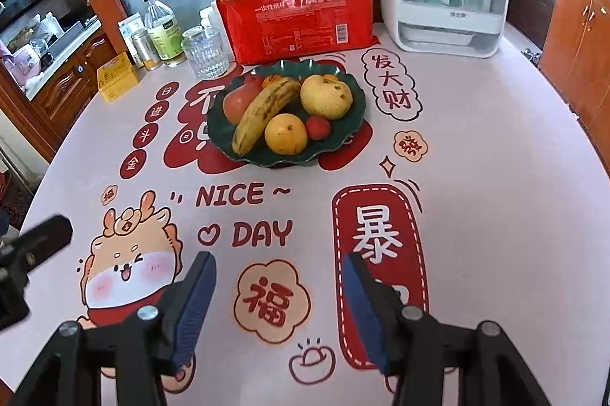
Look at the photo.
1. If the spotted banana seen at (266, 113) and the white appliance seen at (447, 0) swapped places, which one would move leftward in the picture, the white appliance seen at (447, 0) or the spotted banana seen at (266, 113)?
The white appliance
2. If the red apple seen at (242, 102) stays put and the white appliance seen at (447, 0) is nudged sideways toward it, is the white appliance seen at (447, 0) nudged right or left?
Left
